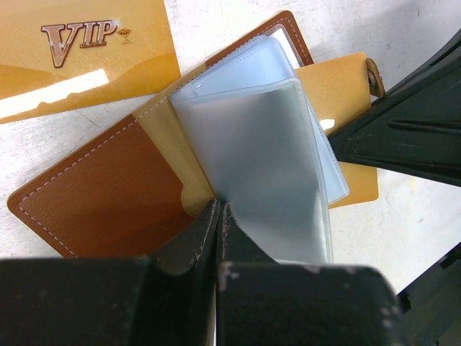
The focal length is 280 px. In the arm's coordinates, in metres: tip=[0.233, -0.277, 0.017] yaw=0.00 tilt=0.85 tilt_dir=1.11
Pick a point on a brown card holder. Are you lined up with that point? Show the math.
Brown card holder: at (117, 198)
Where the gripper would land if it went straight down: (215, 206)
Gap right in the image ≈ -0.049 m
Gap up in the image ≈ 0.010 m
Image right, in the arm's axes = (cos(yaw), sin(yaw)) = (cos(0.00), sin(0.00)) = (1.000, 0.000)
Image up, in the arm's axes = (-sin(yaw), cos(yaw)) = (0.000, 1.000)
Move = gap right × image right + gap up × image up = -0.049 × (1.000, 0.000) + 0.010 × (0.000, 1.000) = (-0.049, 0.010) m
Goal = tip + move = (0.233, -0.277) + (-0.049, 0.010) = (0.184, -0.267) m
Length of the move = √((-0.049)² + 0.010²) = 0.050 m
Lined up (within 0.02 m)? 0.050 ≥ 0.02, so no
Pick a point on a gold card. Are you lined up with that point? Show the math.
Gold card: at (74, 54)
Where the gripper would land if it went straight down: (215, 206)
Gap right in the image ≈ -0.063 m
Gap up in the image ≈ 0.071 m
Image right, in the arm's axes = (cos(yaw), sin(yaw)) = (cos(0.00), sin(0.00)) = (1.000, 0.000)
Image up, in the arm's axes = (-sin(yaw), cos(yaw)) = (0.000, 1.000)
Move = gap right × image right + gap up × image up = -0.063 × (1.000, 0.000) + 0.071 × (0.000, 1.000) = (-0.063, 0.071) m
Goal = tip + move = (0.233, -0.277) + (-0.063, 0.071) = (0.170, -0.206) m
Length of the move = √((-0.063)² + 0.071²) = 0.095 m
Lined up (within 0.02 m)? 0.095 ≥ 0.02, so no
